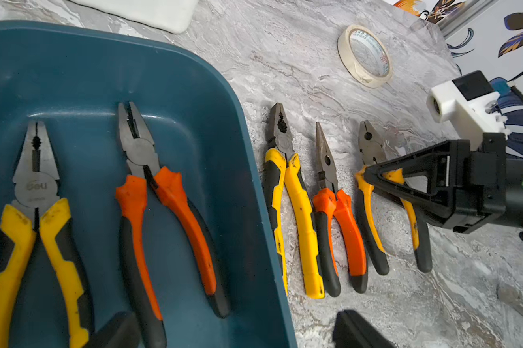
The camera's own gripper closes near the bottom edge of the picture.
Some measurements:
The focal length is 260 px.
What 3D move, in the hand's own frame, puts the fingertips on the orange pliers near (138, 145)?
72 millimetres to the left; 22 millimetres up; 119 millimetres forward
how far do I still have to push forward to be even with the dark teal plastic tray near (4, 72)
96 millimetres
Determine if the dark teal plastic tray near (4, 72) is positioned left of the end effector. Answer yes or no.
yes
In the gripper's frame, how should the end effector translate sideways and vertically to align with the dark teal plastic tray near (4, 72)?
132 millimetres to the left; 71 millimetres up
